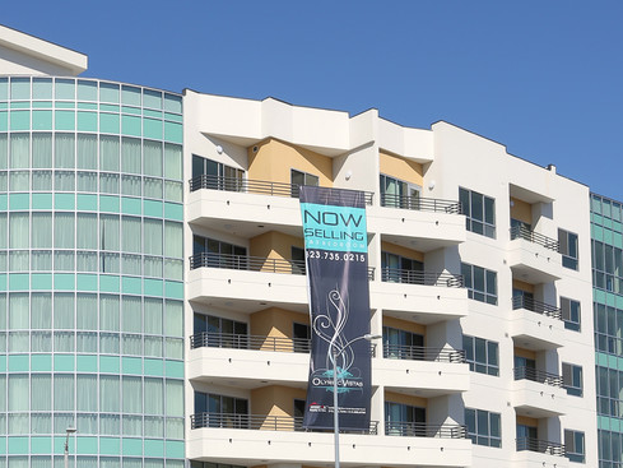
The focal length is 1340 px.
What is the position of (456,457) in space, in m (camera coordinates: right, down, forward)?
(6.85, 10.50, 62.56)

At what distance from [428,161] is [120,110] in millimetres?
16890

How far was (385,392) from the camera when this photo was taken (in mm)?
64404

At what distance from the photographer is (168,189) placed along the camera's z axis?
199ft

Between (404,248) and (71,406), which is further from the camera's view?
(404,248)

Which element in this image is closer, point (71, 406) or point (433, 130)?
point (71, 406)

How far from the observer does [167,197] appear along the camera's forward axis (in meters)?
60.6

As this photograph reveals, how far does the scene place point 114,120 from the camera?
5994 cm

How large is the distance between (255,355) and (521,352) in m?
20.2

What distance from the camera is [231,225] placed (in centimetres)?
6146

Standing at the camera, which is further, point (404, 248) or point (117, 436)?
point (404, 248)

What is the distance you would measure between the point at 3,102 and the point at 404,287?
2034cm

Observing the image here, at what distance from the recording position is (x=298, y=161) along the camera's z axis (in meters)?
64.7

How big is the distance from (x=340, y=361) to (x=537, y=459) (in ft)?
51.0

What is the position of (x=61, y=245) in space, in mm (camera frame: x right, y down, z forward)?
(-10858, 501, 58055)

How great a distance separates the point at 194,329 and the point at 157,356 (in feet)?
7.90

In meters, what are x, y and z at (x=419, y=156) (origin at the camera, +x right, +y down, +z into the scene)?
(5.48, -3.92, 67.99)

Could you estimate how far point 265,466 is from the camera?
60.2 metres

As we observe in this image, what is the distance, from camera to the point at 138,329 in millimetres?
58511

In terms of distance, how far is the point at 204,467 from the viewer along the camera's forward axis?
59172mm

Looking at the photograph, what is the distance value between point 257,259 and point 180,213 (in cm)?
483
